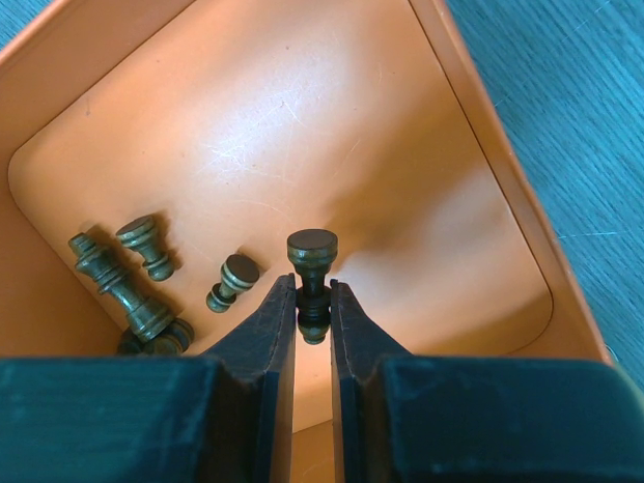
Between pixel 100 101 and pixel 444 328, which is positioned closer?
pixel 100 101

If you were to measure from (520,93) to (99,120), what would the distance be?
159 millimetres

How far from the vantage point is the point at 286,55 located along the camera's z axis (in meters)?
0.143

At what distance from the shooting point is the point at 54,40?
106 millimetres

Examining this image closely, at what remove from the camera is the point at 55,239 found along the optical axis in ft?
0.603

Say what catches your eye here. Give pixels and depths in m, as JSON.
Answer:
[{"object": "held pawn", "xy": [312, 261], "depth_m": 0.129}, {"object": "orange tray", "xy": [301, 93], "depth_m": 0.147}]

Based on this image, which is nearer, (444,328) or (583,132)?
(583,132)

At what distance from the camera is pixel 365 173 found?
0.511ft

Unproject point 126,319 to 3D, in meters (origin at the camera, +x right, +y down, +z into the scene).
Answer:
(-0.087, 0.035, 0.179)

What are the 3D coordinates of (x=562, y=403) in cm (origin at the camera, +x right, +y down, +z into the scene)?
(1.9, 1.3, 3.2)

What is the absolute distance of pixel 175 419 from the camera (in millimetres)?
32

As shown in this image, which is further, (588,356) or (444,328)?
(444,328)

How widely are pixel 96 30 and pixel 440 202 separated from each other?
126mm

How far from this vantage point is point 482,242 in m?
0.160

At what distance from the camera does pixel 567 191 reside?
0.151 meters

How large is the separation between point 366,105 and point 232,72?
0.050 meters

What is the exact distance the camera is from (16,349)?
0.496 ft

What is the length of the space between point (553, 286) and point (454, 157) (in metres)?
0.066
